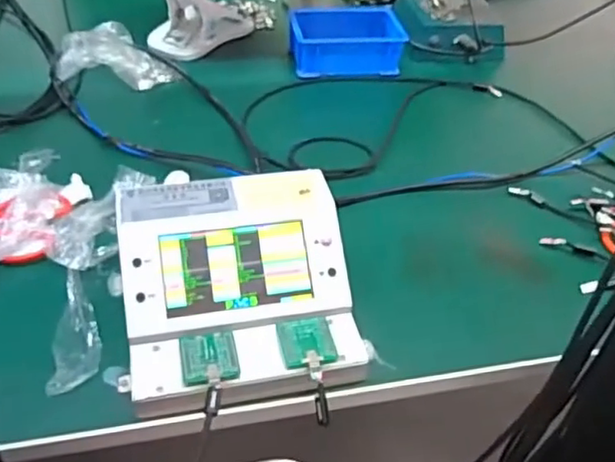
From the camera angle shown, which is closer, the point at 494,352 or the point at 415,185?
the point at 494,352

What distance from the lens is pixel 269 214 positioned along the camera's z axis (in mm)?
486

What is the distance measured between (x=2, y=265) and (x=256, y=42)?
0.510 metres

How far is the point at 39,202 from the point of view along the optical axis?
1.842 feet

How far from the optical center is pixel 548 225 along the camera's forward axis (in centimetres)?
61.3

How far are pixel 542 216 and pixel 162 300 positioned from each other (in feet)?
1.280

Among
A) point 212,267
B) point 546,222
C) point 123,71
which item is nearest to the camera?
point 212,267

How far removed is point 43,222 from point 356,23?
1.682 feet

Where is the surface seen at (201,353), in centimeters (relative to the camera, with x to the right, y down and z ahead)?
(-7.6, 8.8, 44.1)

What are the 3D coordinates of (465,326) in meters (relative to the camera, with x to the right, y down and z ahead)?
(0.134, 0.081, 0.521)

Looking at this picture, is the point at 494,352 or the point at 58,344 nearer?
the point at 58,344

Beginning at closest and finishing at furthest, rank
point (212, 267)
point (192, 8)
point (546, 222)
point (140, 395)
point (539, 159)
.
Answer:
point (140, 395), point (212, 267), point (546, 222), point (539, 159), point (192, 8)

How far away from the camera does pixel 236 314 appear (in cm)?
46.6

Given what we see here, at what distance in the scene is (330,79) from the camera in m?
0.815

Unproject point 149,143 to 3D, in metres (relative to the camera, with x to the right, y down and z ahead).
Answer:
(-0.169, -0.093, 0.659)

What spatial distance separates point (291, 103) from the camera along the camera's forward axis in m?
0.759

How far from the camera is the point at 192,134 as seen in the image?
681mm

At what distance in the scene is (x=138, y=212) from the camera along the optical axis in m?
0.468

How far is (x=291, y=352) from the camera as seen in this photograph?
0.447 m

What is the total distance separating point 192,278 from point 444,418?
25.39 inches

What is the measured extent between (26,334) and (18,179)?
0.550 feet

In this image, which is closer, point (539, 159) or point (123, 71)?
point (539, 159)

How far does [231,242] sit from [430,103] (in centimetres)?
39.8
